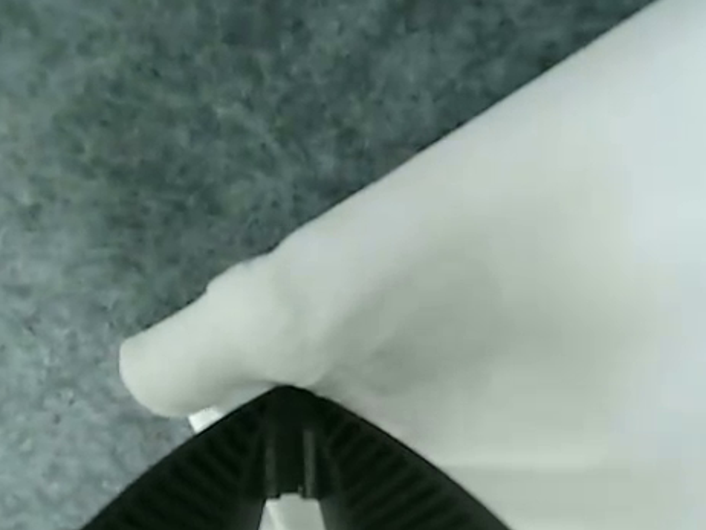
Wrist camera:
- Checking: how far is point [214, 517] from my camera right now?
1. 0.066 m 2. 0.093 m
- 2. 0.093 m
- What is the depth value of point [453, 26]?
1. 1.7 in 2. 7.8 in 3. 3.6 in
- 3. 3.6 in
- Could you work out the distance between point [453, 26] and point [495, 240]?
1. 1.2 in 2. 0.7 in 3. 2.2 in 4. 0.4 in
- 1. 1.2 in
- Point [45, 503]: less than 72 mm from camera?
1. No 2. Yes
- 1. No
